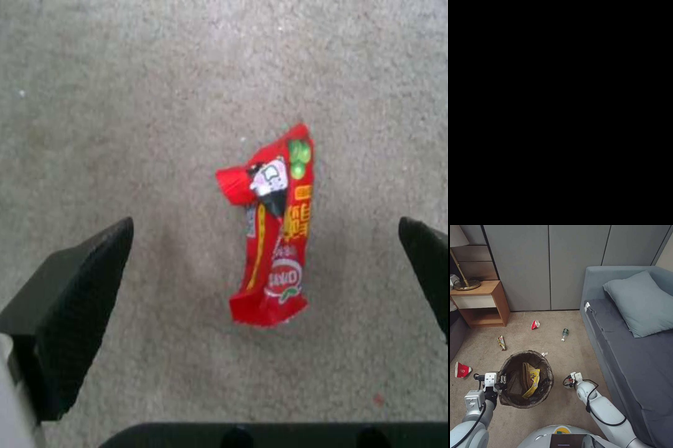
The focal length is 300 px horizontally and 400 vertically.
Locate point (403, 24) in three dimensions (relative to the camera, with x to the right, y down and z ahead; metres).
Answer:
(0.098, -0.082, 0.161)

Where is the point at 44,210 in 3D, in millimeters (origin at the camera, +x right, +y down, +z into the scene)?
(-88, -5, 153)

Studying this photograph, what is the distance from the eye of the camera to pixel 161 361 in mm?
146

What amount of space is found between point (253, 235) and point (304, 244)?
0.083 feet

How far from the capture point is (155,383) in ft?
0.48

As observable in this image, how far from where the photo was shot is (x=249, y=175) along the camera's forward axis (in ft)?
0.44

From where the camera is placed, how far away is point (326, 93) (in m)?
0.16

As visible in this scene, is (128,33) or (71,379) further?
(128,33)

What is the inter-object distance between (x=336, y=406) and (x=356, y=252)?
0.186 ft

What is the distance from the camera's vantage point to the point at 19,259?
15.1 cm

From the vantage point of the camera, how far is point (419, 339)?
14.5cm

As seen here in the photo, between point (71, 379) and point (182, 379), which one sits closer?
point (71, 379)

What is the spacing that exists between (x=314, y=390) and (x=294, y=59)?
0.13 m

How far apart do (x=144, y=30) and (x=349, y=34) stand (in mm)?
109

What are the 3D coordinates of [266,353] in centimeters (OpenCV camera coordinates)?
(2.0, 4.7, 14.6)

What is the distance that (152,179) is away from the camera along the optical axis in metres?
0.15

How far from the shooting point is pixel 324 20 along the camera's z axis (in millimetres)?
161

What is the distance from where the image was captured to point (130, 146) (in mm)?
156

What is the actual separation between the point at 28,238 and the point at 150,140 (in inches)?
2.71

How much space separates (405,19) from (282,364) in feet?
0.50

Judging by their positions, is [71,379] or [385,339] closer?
[71,379]
